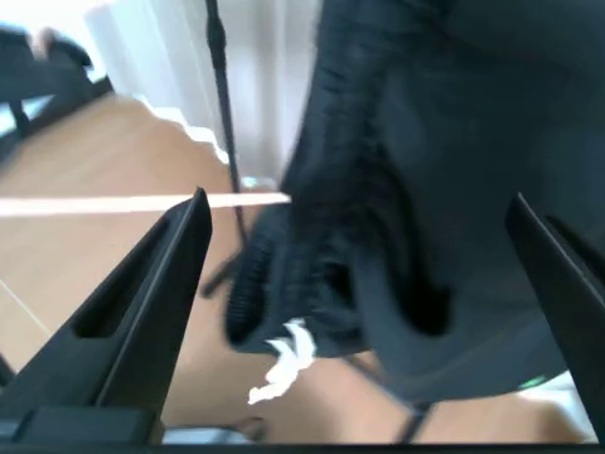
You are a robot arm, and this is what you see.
Prompt: I'm checking: the spot at [211, 355] further than 2 m from the camera?
Options: No | Yes
Response: No

Prompt: What margin of depth does the spot at [138, 143] have over the spot at [56, 290]?
Options: 0.31 m | 0.11 m | 0.22 m | 0.15 m
Response: 0.31 m

Prompt: Depth of the spot at [117, 109] from the viewer?
Options: 1.65 m | 0.52 m | 2.94 m | 0.93 m
Response: 1.65 m

Prompt: what is distance of the spot at [42, 170] to the camera
Options: 1.48 m | 0.97 m
Response: 1.48 m

Prompt: what depth is the spot at [117, 221] at
Options: 1.40 m | 2.01 m
Response: 1.40 m

Prompt: Depth estimate for the spot at [207, 313], please.
Options: 0.61 m | 1.24 m
Response: 1.24 m

